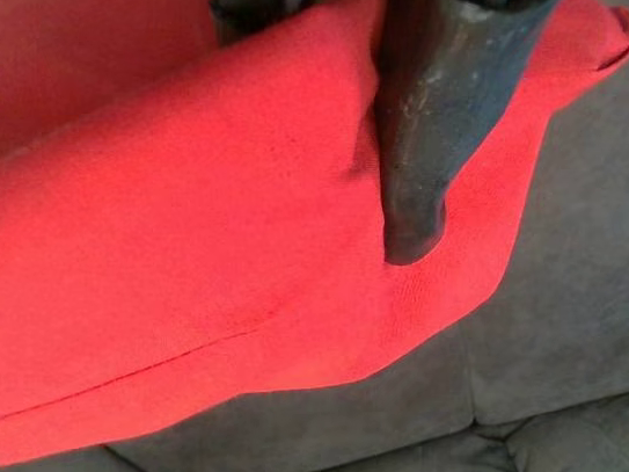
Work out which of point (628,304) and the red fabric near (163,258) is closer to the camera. red fabric near (163,258)
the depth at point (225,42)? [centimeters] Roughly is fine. 6
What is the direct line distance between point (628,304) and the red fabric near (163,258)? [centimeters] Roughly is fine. 54
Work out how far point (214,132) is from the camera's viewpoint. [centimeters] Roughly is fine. 5
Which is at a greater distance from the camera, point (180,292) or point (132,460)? point (132,460)
